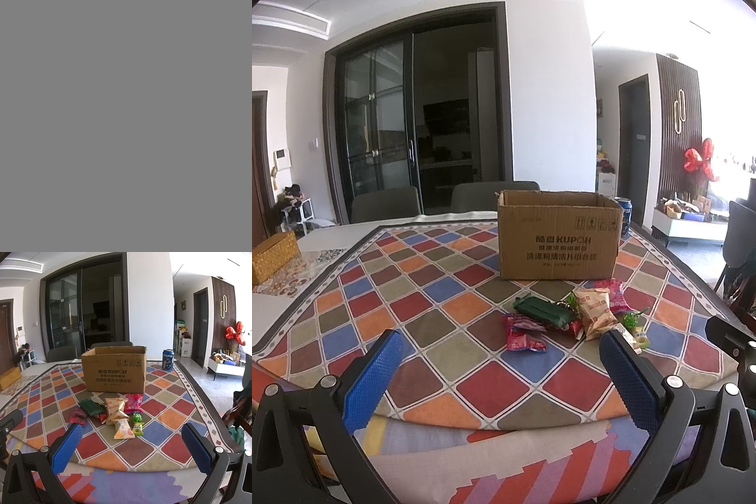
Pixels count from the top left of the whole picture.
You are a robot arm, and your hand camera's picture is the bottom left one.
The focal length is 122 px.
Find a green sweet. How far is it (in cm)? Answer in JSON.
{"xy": [137, 418], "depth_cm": 31.4}
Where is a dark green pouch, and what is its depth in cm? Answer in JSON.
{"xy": [91, 408], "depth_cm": 33.7}
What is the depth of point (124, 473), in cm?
19.6
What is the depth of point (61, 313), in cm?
147.7
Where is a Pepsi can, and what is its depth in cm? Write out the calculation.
Position in the image: (168, 359)
Edge pixels: (166, 370), (168, 348)
Size in the image = √((168 − 166)² + (370 − 348)²) = 22 px
Physical size ≈ 11.4 cm
Distance = focal length × physical size / size in the image = 122 × 11.4 / 22 = 63.2 cm
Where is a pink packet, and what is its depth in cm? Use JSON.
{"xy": [133, 403], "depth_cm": 35.8}
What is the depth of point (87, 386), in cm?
46.1
